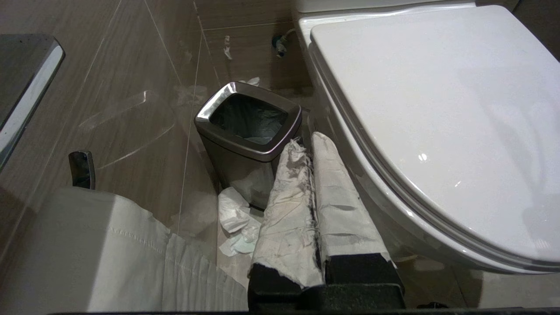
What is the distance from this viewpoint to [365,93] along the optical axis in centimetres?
44.6

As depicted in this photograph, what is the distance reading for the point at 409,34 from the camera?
20.60 inches

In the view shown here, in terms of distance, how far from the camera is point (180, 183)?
1.834 feet

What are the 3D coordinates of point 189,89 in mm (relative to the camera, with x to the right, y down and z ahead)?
(-218, -176, 699)

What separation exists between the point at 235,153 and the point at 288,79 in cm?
56.5

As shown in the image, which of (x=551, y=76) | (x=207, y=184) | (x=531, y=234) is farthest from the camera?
(x=207, y=184)

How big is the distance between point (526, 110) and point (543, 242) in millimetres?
201

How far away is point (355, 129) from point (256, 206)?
18.28 inches

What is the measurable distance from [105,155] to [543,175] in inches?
21.16

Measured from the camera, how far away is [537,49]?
48.5cm

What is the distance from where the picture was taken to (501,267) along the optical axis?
0.333m

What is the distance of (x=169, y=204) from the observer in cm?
49.5

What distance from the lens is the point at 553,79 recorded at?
0.443 metres

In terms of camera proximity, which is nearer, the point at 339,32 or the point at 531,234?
the point at 531,234

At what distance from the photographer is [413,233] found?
1.243 feet

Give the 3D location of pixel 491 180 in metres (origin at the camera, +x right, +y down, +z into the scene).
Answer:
(0.270, 0.024, 0.358)

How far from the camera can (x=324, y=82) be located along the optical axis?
1.679 ft

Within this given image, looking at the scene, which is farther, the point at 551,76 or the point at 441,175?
the point at 551,76

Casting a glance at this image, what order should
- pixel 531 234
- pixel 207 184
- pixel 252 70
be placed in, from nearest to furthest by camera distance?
1. pixel 531 234
2. pixel 207 184
3. pixel 252 70

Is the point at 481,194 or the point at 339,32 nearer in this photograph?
the point at 481,194

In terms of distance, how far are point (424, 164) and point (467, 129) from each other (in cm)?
9.3

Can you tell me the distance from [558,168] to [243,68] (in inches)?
35.47

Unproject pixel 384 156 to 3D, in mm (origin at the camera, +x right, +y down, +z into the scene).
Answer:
(142, -7, 383)
